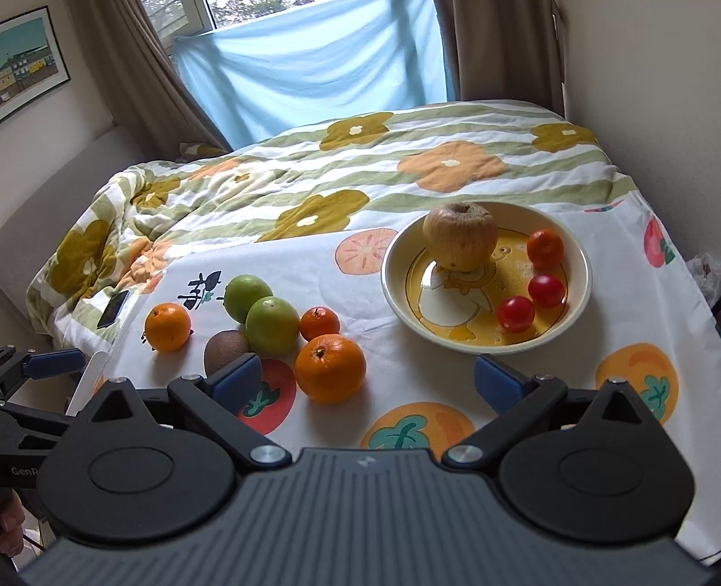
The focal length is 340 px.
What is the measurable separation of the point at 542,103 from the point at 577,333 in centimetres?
138.8

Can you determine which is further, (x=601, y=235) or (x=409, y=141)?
(x=409, y=141)

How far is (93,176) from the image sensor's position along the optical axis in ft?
3.634

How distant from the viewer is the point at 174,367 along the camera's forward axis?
0.333 meters

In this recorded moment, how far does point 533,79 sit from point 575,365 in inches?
56.21

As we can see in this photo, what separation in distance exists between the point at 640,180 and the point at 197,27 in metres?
1.998

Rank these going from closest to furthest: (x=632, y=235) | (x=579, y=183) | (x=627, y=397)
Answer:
1. (x=627, y=397)
2. (x=632, y=235)
3. (x=579, y=183)

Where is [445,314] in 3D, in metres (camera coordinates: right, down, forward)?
(0.074, 0.033, 0.297)

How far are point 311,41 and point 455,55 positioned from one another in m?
0.660

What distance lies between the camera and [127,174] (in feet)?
3.283

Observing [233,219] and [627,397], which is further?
[233,219]

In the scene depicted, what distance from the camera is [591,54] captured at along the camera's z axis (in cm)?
78.3

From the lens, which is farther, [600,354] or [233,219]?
[233,219]

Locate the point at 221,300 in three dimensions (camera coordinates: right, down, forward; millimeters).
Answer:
(-180, 28, 397)

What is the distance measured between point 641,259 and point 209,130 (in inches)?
73.07

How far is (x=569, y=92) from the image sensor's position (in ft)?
3.445

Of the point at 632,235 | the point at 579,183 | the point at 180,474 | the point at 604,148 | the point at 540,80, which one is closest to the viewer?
the point at 180,474

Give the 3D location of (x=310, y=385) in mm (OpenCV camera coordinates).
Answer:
(-42, 84, 251)

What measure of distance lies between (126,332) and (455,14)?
146.5 centimetres

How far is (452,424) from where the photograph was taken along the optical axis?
0.230 m

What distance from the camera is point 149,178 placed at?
125.8 cm

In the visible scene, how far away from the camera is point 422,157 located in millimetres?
913

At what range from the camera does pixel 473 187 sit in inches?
30.00
